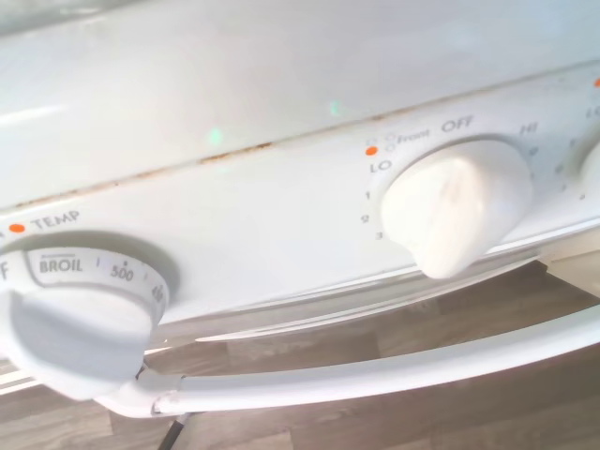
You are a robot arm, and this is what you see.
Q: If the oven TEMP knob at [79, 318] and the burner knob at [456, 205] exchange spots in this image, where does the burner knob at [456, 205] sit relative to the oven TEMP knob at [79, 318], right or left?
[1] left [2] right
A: 1
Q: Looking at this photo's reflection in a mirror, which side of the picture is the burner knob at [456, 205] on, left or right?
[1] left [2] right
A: 1
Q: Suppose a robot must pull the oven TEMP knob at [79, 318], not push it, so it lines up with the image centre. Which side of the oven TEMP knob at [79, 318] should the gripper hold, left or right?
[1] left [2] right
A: 2
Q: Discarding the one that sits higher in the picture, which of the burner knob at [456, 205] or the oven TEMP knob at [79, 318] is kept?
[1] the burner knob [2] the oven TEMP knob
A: 2
